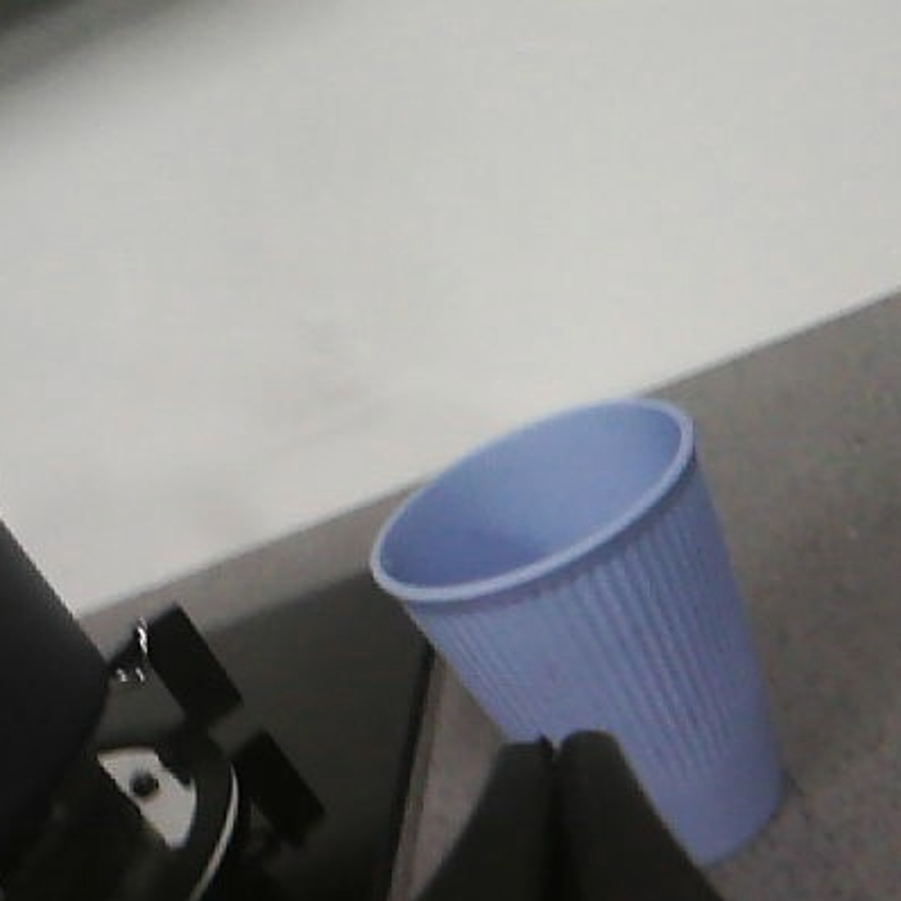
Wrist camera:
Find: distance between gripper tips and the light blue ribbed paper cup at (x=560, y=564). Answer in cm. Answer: 11.2
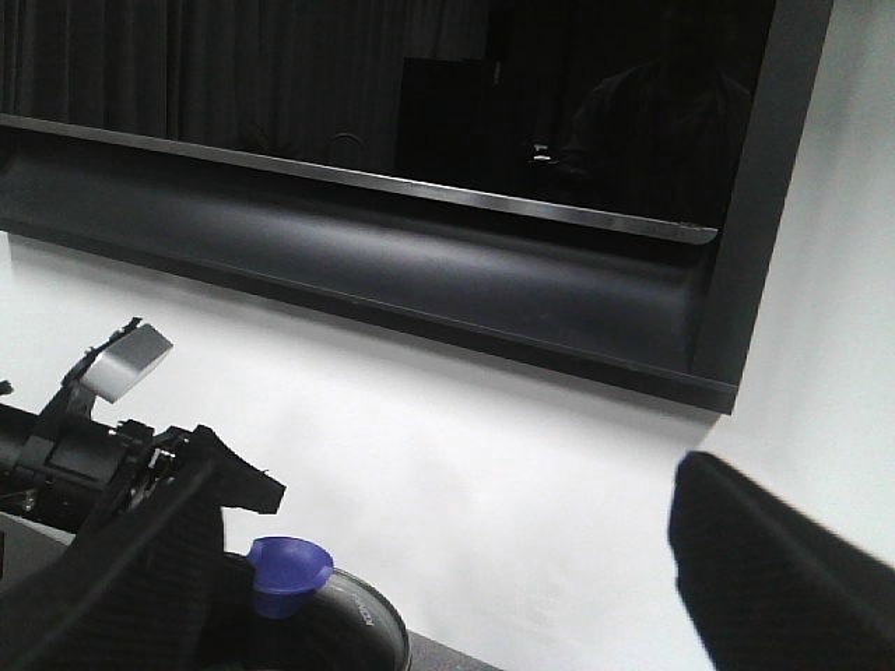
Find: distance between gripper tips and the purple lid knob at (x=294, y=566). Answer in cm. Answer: 34.7
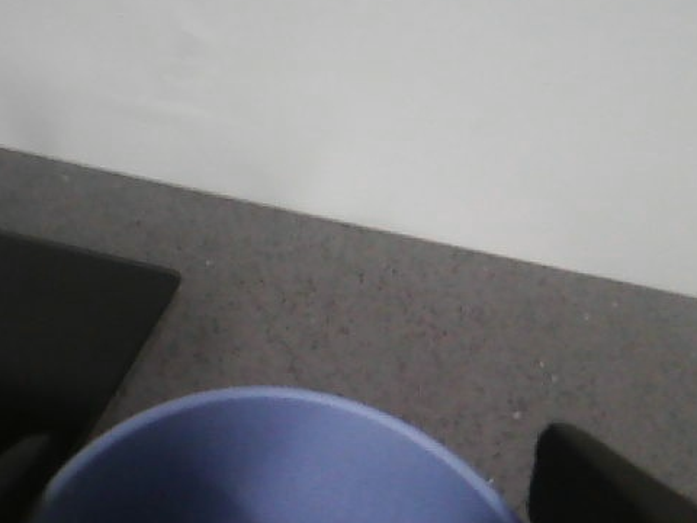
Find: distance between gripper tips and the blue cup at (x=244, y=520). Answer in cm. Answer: 3.1
